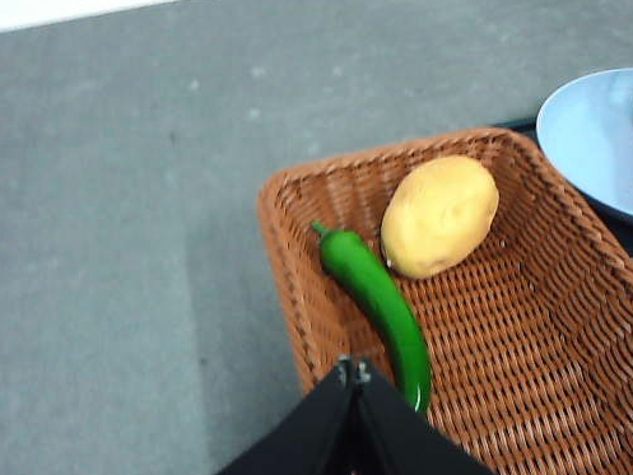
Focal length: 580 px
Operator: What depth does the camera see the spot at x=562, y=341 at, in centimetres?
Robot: 34.1
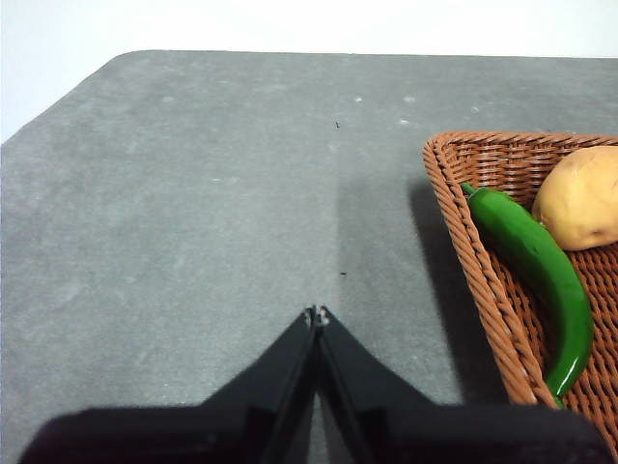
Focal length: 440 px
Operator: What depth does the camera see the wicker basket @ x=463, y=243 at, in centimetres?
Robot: 23.1
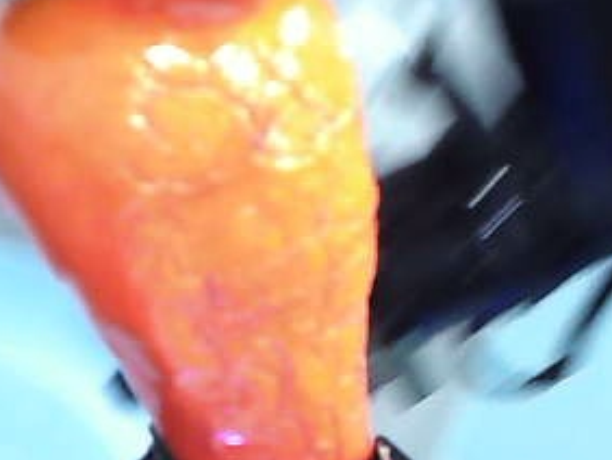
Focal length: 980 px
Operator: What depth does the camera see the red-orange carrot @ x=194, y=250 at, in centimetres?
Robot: 9.6
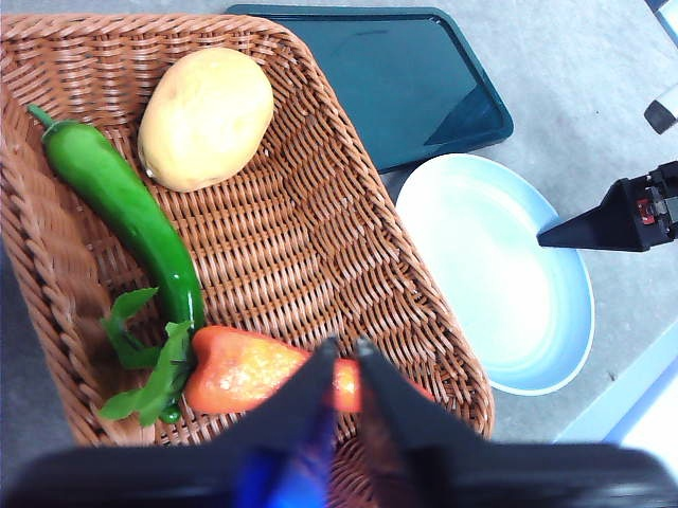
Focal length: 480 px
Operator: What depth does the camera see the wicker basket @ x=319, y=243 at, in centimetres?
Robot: 31.9
